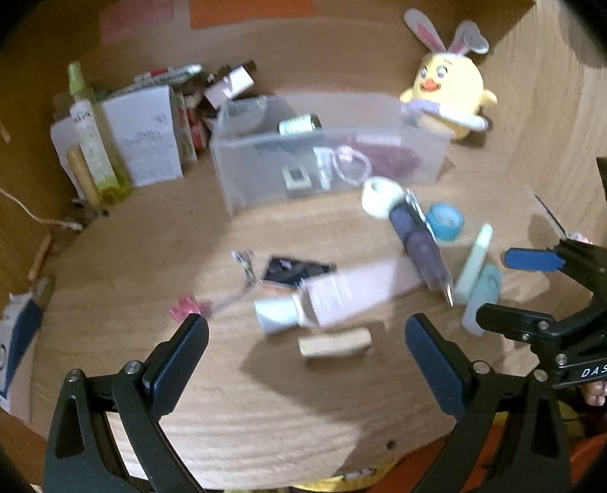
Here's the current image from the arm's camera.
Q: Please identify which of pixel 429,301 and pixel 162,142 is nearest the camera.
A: pixel 429,301
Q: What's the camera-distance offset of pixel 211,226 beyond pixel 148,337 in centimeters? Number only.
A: 8.0
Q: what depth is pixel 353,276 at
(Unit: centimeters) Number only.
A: 16.7
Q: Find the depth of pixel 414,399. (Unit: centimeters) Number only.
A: 11.7
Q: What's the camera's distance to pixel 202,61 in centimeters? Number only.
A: 30.2
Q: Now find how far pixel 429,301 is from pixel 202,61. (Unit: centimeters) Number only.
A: 46.8
